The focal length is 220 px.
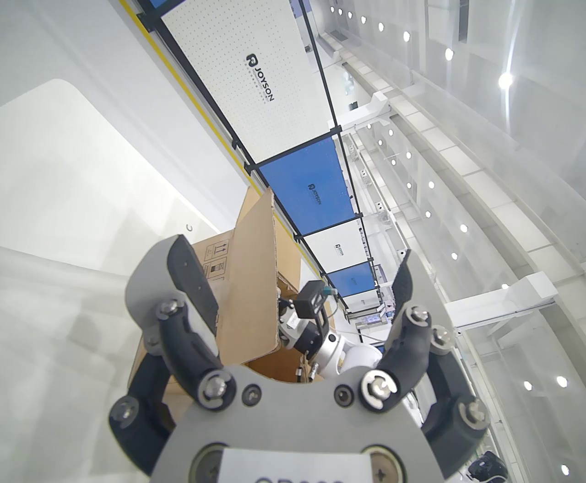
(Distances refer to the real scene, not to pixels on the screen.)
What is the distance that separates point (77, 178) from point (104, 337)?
0.801 feet

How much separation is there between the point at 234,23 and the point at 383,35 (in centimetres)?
749.2

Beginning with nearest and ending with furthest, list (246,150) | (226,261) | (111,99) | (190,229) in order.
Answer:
(226,261)
(190,229)
(111,99)
(246,150)

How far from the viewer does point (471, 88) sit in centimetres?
463.2

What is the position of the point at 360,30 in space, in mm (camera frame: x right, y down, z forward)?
(2206, -7536, 7301)

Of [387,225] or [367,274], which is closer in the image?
[367,274]

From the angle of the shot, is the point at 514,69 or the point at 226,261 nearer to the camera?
the point at 226,261

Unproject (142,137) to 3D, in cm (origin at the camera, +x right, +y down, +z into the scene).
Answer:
(-94.1, -63.6, 127.7)

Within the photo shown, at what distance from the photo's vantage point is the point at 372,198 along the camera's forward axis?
6928mm

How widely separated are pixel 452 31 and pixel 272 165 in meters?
5.50

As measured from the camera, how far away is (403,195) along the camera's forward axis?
24.191 feet

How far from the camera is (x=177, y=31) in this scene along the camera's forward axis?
1665 millimetres

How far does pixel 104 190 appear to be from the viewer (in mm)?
352

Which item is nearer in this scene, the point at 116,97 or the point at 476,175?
the point at 116,97

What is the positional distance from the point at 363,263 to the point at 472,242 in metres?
3.40

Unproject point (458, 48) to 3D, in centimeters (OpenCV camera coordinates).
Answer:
(359.1, -432.1, 441.2)

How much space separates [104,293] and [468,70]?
276.56 inches

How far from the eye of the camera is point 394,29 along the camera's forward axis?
5.95m

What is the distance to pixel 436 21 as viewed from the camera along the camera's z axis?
455.0 cm

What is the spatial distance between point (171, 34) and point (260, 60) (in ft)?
2.45

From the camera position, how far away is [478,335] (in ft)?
19.01

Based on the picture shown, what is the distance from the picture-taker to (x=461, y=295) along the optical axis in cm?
608.2

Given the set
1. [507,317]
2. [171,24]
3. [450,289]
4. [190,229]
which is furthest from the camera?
[450,289]
